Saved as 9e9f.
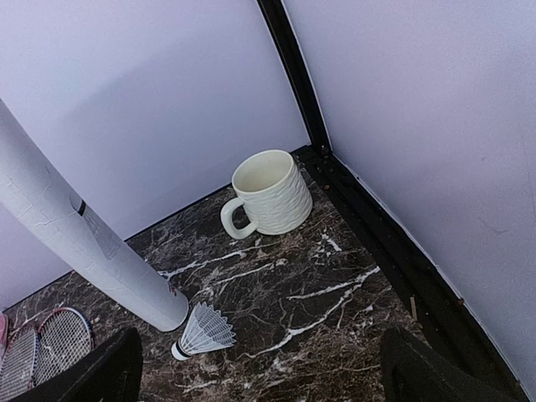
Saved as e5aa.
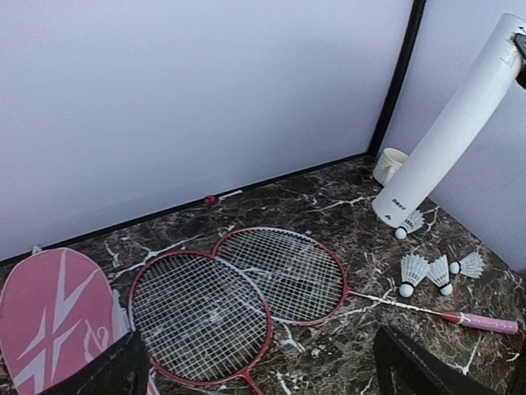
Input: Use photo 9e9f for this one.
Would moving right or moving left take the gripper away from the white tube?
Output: right
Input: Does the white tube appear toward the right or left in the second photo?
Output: right
